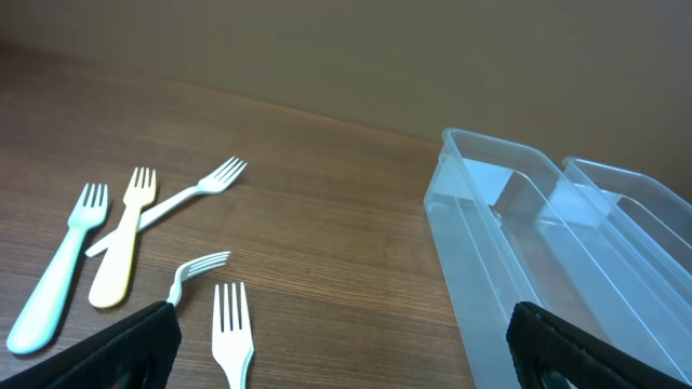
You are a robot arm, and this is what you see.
dist the white fork at <230, 331> to the point at <664, 123>? Give it in mm. Answer in JSON.
=> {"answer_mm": 746}
Find the depth of the white fork at <230, 331>. Give it in mm. Answer in JSON.
=> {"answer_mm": 249}
Which of the point at <636, 369> and the point at <363, 199> is at the front, depth-wise? Answer in JSON.
=> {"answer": "point at <636, 369>"}
I'm wondering how far the point at <66, 316> is from the point at <636, 369>. Give it in mm. Answer in JSON.
=> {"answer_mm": 296}
Check whether the distance from the camera to the point at <229, 95> exceeds 800 millimeters. Answer in JSON.
=> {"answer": false}
Camera distance of the point at <253, 70>? Give it in mm. Answer in JSON.
=> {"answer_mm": 569}
Any idea how far the point at <363, 199> is from the point at <253, 70>? Give it in mm. Answer in JSON.
=> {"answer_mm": 304}
